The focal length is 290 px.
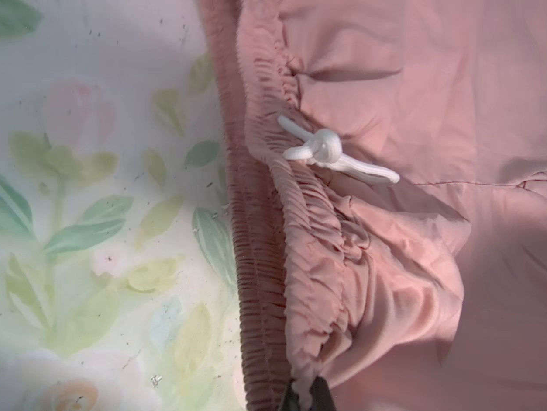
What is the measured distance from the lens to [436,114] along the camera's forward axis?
0.890 ft

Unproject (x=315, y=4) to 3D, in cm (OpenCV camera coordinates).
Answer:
(3.4, -14.5, 23.3)

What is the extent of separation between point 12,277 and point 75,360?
0.062 meters

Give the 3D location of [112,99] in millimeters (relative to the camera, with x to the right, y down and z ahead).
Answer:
(-104, -65, 210)

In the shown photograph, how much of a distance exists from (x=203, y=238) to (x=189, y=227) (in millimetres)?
13

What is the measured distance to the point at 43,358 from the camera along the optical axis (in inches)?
7.86

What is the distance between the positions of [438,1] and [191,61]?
0.241 metres

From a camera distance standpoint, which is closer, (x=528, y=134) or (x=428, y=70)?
(x=428, y=70)

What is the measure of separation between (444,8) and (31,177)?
363 mm

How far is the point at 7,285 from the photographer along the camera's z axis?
0.641ft

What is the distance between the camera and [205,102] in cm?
22.5

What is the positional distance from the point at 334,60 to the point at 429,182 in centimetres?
13.5

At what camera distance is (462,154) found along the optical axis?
0.282 meters

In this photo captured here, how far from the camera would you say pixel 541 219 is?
310mm

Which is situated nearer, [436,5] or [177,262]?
[177,262]

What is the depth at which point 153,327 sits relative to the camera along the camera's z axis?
216mm

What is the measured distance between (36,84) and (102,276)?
117 mm

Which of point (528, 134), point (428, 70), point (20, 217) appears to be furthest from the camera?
point (528, 134)

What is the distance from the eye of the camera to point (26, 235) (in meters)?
0.198

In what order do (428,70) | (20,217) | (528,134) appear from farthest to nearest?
(528,134) → (428,70) → (20,217)

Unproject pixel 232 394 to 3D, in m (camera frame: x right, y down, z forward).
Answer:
(-0.031, 0.139, 0.231)

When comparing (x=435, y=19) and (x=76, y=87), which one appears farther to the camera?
(x=435, y=19)

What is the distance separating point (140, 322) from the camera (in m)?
0.214
